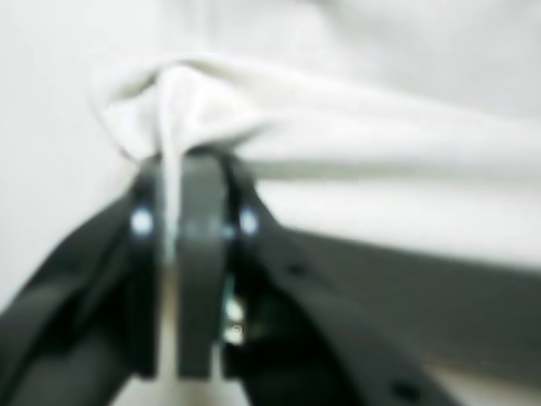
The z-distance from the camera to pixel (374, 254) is 0.19 m.
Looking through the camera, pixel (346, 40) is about 0.18 m away.
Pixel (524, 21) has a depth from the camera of 0.17 m.
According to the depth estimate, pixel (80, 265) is 0.08 m from the camera.
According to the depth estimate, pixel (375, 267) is 0.19 m from the camera.
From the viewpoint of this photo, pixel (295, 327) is 0.08 m away.
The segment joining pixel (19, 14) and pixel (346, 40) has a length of 0.13 m.
